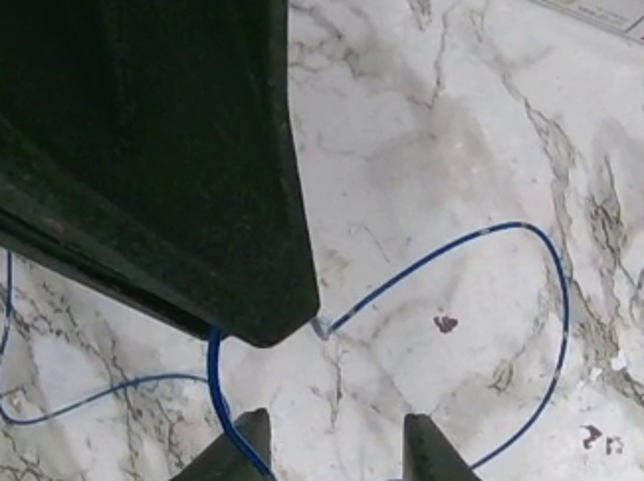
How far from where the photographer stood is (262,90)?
0.093 m

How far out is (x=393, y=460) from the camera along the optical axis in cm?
31.5

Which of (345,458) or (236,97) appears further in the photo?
(345,458)

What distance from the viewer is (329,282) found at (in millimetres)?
319

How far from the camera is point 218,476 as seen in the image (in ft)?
0.346

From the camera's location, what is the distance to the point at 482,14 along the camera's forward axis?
0.328 metres

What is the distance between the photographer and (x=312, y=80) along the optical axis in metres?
0.324

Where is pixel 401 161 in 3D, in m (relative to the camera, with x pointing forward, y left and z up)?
(0.323, -0.033, 0.032)

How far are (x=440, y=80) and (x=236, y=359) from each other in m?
0.142

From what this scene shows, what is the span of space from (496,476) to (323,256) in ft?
0.385

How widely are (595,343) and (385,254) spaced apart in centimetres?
9.7

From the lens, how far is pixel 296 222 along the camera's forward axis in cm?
9.9

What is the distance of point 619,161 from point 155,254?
286mm

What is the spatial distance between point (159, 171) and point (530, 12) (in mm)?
282

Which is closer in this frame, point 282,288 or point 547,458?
point 282,288

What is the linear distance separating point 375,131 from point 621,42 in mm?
111

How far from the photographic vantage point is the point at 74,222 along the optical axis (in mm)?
74

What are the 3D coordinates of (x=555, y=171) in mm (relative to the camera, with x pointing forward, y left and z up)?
(325, -98, 29)

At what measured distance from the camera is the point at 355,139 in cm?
32.3

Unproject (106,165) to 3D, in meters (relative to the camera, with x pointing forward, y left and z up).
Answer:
(0.075, 0.020, 0.007)

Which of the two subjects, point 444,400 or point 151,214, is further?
point 444,400
